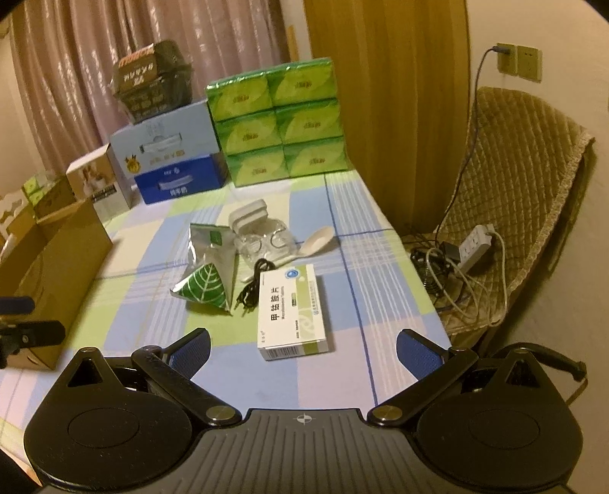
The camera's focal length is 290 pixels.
Could the gripper sweep through the whole left half of the photo and hit the silver foil pouch? yes
Rotate the picture 90 degrees anticlockwise: which edge, bottom or top, is the silver foil pouch now closer to? bottom
